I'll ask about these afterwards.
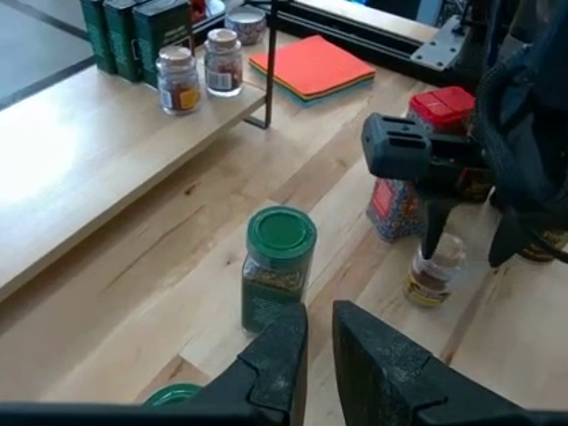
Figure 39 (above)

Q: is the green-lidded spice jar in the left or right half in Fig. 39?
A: left
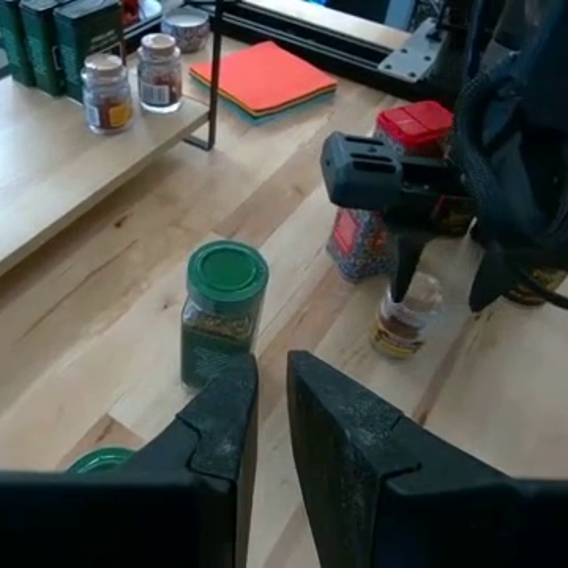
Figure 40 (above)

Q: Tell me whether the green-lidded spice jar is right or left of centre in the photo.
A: left
